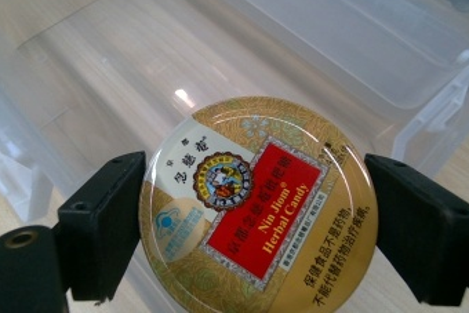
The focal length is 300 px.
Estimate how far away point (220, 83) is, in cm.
26.5
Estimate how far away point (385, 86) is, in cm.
26.4
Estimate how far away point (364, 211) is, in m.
0.081
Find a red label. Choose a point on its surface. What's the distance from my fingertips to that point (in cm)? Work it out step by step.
Where the fingertips would meet: pixel (246, 164), depth ≈ 11.2 cm
Red label: pixel (250, 233), depth ≈ 7.9 cm
Ahead = object depth − fingertip depth = 7.9 − 11.2 = -3.3 cm
Right of the fingertips ≈ -0.2 cm
Down from the fingertips ≈ 1.6 cm
Total distance = √(ahead² + right² + down²) = √((-3.3)² + (-0.2)² + 1.6²) = 3.7 cm
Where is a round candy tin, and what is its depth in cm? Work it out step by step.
Position in the image: (258, 210)
Edges: (141, 204), (375, 204)
Span in pixels = 375 − 141 = 234 px
Actual span ≈ 6.4 cm
Depth = focal length × actual span ÷ span in pixels = 300 × 6.4 ÷ 234 = 8.2 cm
